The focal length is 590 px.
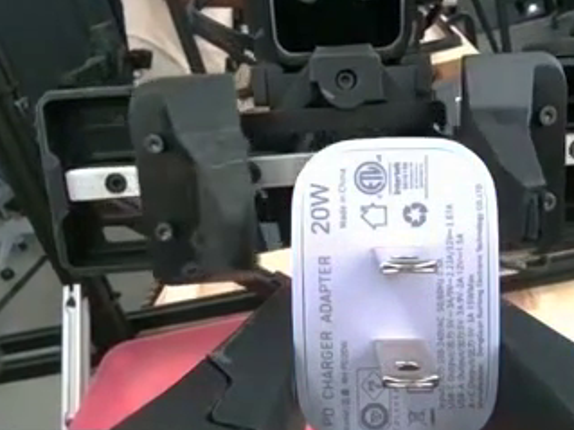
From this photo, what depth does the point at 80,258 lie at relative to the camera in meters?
0.186

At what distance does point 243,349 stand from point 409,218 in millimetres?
28

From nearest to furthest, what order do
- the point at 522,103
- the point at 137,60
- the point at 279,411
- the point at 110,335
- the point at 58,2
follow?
the point at 279,411
the point at 522,103
the point at 110,335
the point at 137,60
the point at 58,2

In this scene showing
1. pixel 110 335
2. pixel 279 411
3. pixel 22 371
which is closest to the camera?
pixel 279 411

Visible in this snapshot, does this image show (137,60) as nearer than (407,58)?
No

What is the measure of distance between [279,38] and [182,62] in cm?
166.6

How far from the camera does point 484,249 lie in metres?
0.076

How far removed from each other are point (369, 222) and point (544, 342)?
0.098ft

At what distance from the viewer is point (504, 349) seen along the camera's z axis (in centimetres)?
8.0

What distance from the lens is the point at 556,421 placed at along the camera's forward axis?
6.6 centimetres

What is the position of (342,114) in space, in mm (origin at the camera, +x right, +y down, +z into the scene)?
(17, -31, 178)

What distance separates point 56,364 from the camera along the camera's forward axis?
0.685 metres

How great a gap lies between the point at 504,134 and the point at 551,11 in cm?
435.7

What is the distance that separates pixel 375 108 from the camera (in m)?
0.178

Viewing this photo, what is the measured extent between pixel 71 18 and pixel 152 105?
3776 millimetres

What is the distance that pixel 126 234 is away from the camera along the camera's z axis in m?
0.193

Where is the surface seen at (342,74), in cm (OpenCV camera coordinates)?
(1.7, -4.3, 17.9)

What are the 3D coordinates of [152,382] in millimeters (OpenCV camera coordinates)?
(-130, 163, 584)

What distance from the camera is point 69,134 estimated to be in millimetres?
184

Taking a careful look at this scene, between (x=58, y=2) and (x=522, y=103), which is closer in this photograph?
(x=522, y=103)

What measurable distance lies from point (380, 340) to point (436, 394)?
11 mm

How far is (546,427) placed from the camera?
68 mm

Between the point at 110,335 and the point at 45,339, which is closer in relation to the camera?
the point at 110,335
